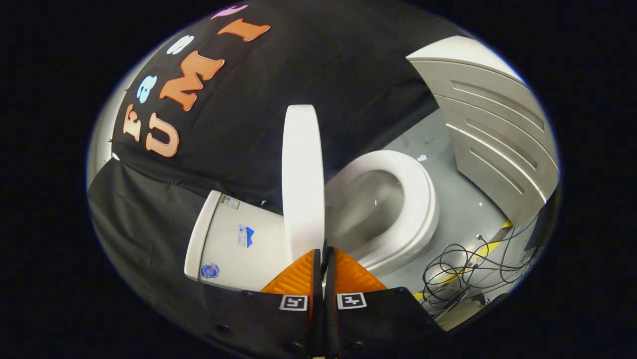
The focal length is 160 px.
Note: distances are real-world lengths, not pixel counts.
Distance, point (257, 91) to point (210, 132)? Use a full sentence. The distance from point (257, 91) to point (210, 132) is 39.0 cm.
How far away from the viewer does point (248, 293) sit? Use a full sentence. The distance from the camera to point (248, 293) is 6.1 cm.
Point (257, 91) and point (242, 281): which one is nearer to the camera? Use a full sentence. Depth-wise, of point (257, 91) and point (242, 281), the nearer is point (242, 281).
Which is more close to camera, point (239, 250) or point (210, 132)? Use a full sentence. Looking at point (239, 250) and point (210, 132), the camera sits closer to point (239, 250).
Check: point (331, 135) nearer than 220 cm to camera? Yes.
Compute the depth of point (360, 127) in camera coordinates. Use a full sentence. The distance between the camera and point (360, 127) comes out to 94.1 cm.
